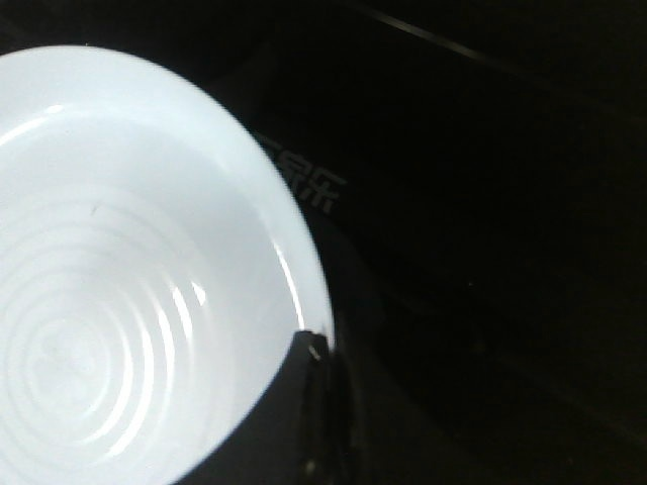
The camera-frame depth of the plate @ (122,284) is 13.7 centimetres.
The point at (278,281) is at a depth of 12.6 centimetres.
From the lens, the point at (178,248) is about 13.7 centimetres away.
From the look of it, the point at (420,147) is 18.2 centimetres from the camera.
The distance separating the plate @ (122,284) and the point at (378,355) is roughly 8.7 centimetres.
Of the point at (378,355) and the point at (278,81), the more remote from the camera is the point at (278,81).
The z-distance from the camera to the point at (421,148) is 18.1 centimetres.
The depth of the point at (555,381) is 15.9 centimetres.
